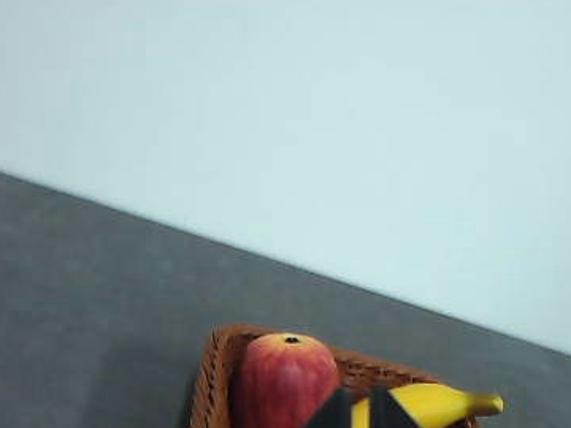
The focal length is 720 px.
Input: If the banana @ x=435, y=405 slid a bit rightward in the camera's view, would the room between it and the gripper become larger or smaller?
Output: Larger.
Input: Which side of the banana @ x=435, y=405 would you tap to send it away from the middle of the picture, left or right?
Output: Left.
